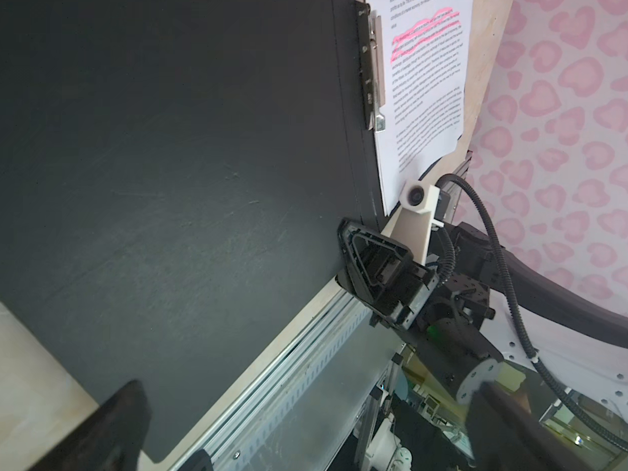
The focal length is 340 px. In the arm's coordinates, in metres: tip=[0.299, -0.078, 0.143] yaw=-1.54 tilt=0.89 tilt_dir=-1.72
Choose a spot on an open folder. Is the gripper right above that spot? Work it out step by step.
Open folder: pixel (99, 115)
Going straight down, the gripper lands at: (89, 212)
Error right in the image ≈ 0.018 m
Error up in the image ≈ 0.040 m
Image right, in the arm's axes = (cos(yaw), sin(yaw)) = (cos(-1.54), sin(-1.54)) = (0.031, -1.000)
Image up, in the arm's axes = (-sin(yaw), cos(yaw)) = (1.000, 0.031)
Move = error right × image right + error up × image up = 0.018 × (0.031, -1.000) + 0.040 × (1.000, 0.031) = (0.041, -0.017) m
Target = tip + move = (0.299, -0.078) + (0.041, -0.017) = (0.340, -0.095) m
Distance to move = √(0.041² + (-0.017)²) = 0.044 m
Lined up (within 0.02 m)? 0.044 ≥ 0.02, so no
